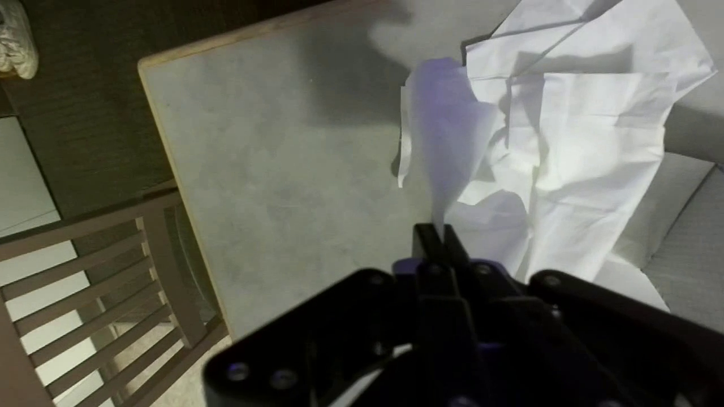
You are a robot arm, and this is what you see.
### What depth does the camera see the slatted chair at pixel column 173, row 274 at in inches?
36.5

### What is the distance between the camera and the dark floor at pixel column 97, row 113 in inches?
59.8

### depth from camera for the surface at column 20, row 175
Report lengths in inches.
64.4

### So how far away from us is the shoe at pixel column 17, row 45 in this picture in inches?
56.7

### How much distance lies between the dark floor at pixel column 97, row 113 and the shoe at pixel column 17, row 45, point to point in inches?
12.7

